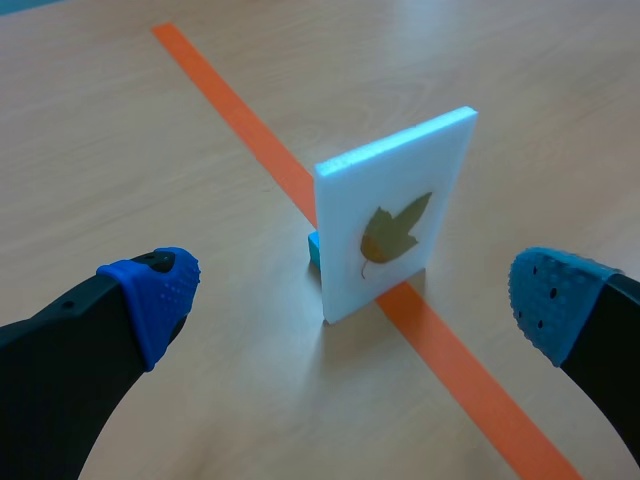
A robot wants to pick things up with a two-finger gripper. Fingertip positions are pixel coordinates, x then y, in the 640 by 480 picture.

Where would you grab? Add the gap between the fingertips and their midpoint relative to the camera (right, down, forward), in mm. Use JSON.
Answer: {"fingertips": [[295, 240], [470, 172]], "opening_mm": 75, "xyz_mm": [24, -16, 144]}

